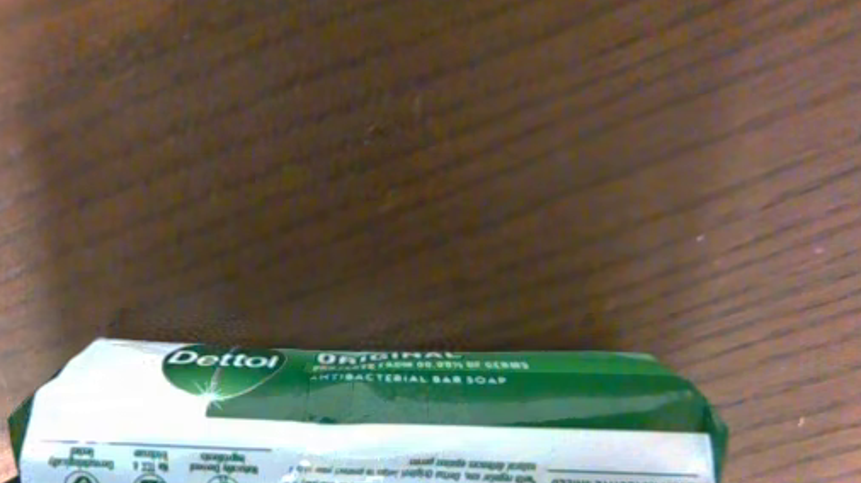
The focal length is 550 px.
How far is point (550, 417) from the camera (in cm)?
6.5
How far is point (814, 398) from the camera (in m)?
0.092
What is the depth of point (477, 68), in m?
0.076
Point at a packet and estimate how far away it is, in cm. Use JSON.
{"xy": [370, 473], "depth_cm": 6.5}
